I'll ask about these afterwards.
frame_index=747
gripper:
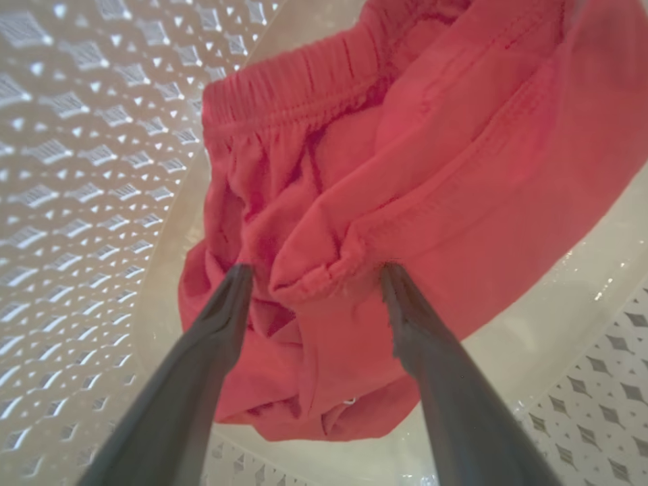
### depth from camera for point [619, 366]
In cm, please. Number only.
13.1

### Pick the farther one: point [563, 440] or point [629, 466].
point [563, 440]

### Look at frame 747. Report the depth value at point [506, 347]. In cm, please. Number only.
15.4

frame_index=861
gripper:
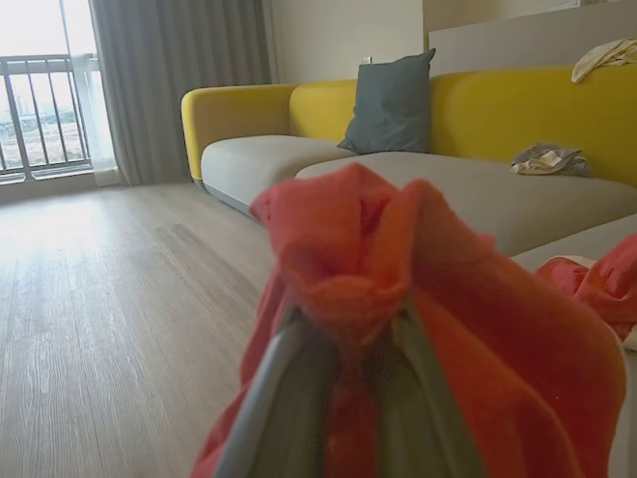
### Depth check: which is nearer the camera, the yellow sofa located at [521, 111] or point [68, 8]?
yellow sofa located at [521, 111]

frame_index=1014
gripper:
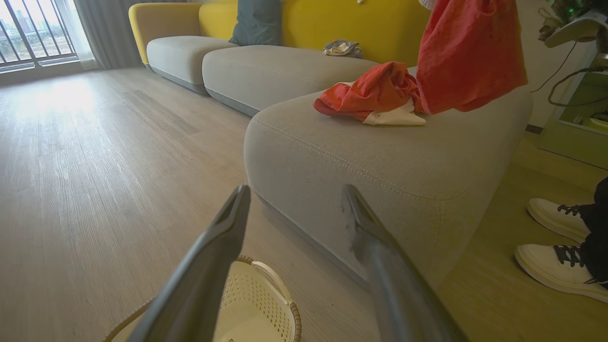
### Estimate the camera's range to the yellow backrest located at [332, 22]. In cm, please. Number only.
130.0

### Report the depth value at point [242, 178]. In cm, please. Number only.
92.9

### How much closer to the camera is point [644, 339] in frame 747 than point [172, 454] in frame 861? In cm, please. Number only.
80.9

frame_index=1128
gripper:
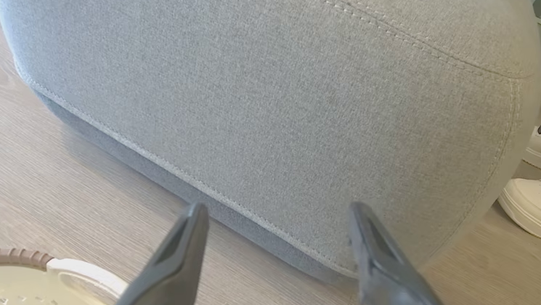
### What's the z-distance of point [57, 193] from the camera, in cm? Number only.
46.7

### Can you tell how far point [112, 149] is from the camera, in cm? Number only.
45.3

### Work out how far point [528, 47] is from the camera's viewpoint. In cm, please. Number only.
26.3

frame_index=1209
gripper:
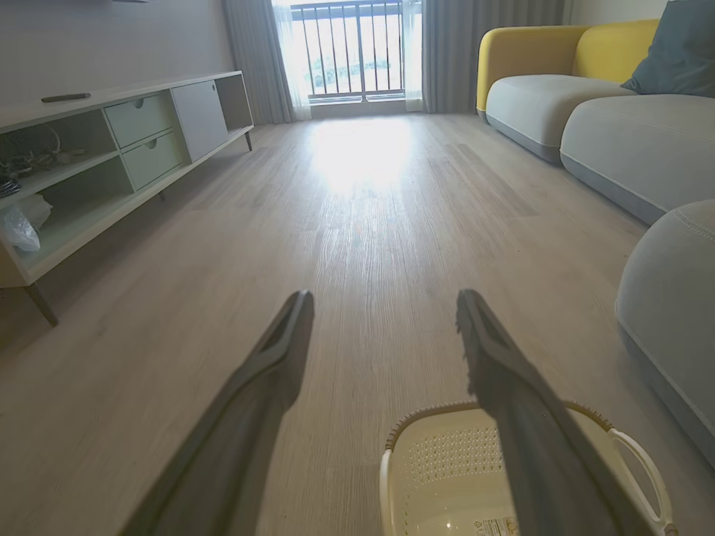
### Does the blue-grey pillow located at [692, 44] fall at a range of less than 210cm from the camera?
Yes.

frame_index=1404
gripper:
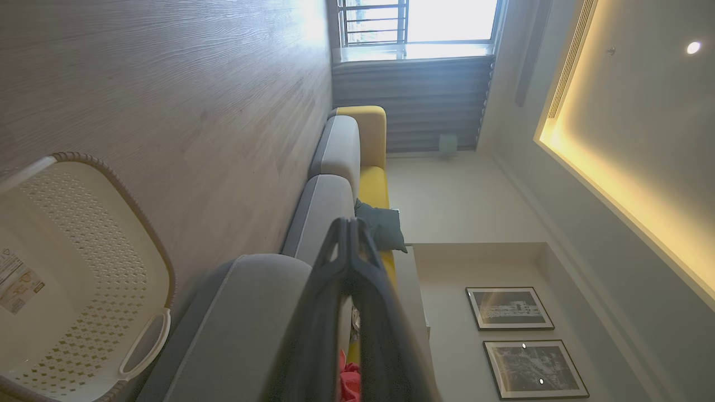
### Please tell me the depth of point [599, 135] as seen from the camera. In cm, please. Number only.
228.1

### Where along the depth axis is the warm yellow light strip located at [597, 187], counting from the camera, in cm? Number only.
217.2

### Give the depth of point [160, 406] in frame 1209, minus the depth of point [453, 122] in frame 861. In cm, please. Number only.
-89.2

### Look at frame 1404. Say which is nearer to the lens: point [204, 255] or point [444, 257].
point [204, 255]

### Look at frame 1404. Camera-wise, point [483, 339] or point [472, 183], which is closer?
point [483, 339]

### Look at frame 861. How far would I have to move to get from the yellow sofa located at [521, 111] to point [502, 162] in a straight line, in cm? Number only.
17.5

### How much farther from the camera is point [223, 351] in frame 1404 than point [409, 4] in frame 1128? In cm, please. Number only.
28.9

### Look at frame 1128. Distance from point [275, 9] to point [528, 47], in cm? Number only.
19.6

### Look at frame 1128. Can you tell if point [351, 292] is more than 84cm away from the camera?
No.

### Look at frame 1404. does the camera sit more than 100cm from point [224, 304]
No.

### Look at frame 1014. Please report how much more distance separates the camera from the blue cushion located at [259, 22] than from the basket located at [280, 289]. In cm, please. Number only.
114.5

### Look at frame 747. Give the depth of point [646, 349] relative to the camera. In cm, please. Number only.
12.5

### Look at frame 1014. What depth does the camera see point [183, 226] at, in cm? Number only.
71.8

